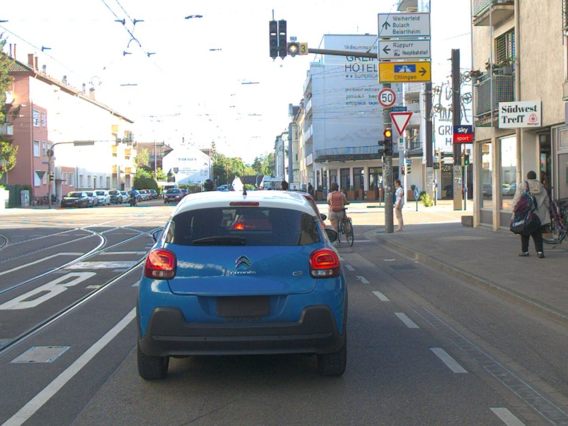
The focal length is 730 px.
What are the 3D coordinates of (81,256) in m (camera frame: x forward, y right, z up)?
(16.70, -4.53, -0.94)

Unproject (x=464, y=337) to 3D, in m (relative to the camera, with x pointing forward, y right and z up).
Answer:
(7.71, 1.92, -1.26)

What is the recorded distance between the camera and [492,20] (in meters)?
19.6

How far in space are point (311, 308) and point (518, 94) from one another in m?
14.7

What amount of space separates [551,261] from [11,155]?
2181 inches

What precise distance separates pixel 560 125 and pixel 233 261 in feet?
42.3

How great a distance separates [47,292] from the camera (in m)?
11.1

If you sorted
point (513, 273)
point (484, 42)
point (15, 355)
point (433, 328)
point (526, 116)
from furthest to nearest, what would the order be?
point (484, 42), point (526, 116), point (513, 273), point (433, 328), point (15, 355)

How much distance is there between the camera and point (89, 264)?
49.1ft

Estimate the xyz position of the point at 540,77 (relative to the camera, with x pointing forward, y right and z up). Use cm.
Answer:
(1731, 621, 312)

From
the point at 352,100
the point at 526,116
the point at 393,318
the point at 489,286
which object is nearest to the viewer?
the point at 393,318

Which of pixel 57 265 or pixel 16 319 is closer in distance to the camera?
pixel 16 319

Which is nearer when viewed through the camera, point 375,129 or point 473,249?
point 473,249

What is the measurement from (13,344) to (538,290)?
6.47m

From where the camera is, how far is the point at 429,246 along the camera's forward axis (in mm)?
16917

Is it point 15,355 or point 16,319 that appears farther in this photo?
point 16,319

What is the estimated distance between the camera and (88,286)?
11.7 m

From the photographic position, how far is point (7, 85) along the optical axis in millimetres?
59430

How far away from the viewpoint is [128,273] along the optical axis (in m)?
13.5

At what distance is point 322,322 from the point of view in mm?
5586

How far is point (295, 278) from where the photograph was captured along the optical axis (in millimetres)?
5622

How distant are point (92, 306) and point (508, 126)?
11630 mm

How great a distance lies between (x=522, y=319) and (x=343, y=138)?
65.9m
